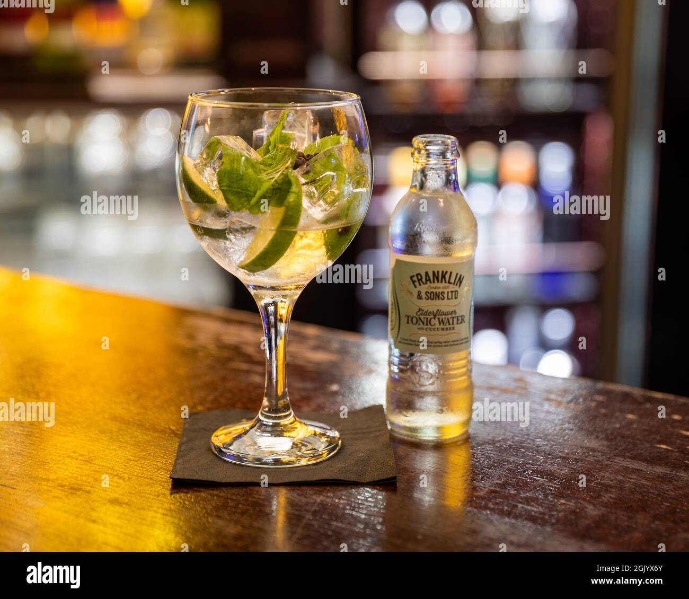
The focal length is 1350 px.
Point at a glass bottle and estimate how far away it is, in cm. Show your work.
Position in the image: (432, 300)
Edge pixels: (427, 440), (434, 134)
Apparent size = sqrt((434 - 427)^2 + (440 - 134)^2) = 306 px
Physical size: about 17.8 cm
Depth = focal length * physical size / apparent size = 1350 * 17.8 / 306 = 78.5 cm
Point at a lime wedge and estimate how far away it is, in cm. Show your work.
Position in the image: (274, 233)
Edge pixels: (250, 271), (300, 186)
Apparent size = sqrt((300 - 250)^2 + (271 - 186)^2) = 99 px
Physical size: about 5.2 cm
Depth = focal length * physical size / apparent size = 1350 * 5.2 / 99 = 70.9 cm
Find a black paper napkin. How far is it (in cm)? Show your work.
Position in the image: (339, 467)
Edge pixels: (176, 457), (391, 451)
Apparent size = sqrt((391 - 176)^2 + (457 - 451)^2) = 215 px
Physical size: about 11.9 cm
Depth = focal length * physical size / apparent size = 1350 * 11.9 / 215 = 74.7 cm
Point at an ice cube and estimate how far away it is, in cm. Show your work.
Position in the image: (331, 179)
Edge pixels: (305, 206), (357, 153)
Apparent size = sqrt((357 - 305)^2 + (206 - 153)^2) = 74 px
Physical size: about 3.9 cm
Depth = focal length * physical size / apparent size = 1350 * 3.9 / 74 = 71.1 cm
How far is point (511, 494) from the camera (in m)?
0.704
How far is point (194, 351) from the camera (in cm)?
96.0
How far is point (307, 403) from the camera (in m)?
0.858
